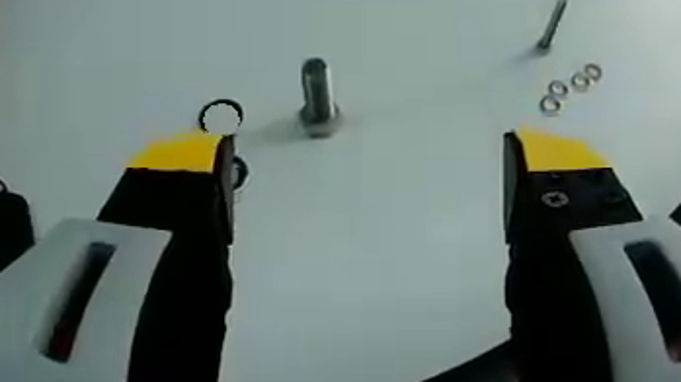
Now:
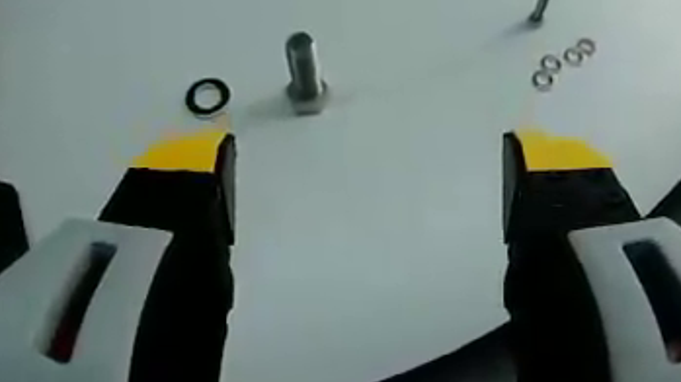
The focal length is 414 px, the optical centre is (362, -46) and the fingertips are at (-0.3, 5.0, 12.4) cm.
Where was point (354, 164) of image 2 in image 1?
[364, 186]
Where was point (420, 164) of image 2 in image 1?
[428, 186]
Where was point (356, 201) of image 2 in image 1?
[365, 222]
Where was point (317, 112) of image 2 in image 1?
[329, 135]
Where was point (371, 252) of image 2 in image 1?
[379, 270]
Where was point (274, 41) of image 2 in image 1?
[288, 65]
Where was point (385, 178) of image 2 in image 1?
[394, 199]
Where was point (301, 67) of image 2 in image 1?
[315, 91]
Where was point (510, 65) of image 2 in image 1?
[518, 90]
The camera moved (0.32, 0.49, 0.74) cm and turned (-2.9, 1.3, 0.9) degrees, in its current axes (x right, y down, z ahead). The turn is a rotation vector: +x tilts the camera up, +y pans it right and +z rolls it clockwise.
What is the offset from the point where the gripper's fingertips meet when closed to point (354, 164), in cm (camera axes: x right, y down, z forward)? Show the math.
In image 1: (364, 186)
Lens distortion: too large to triangulate
Depth by eye ≈ 25.1 cm
Right of the camera ≈ -0.6 cm
Down from the camera ≈ 14.0 cm
Offset = (right, down, depth) - fingertips = (-0.6, 14.0, 25.1) - (-0.3, 5.0, 12.4) = (-0.3, 9.0, 12.7) cm
Would the fingertips close on that exact spot? no
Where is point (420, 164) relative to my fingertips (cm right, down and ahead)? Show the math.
In image 1: (428, 186)
Lens distortion: too large to triangulate
Depth by eye ≈ 25.1 cm
Right of the camera ≈ 3.9 cm
Down from the camera ≈ 14.1 cm
Offset = (right, down, depth) - fingertips = (3.9, 14.1, 25.1) - (-0.3, 5.0, 12.4) = (4.2, 9.1, 12.7) cm
Would the fingertips close on that exact spot? no
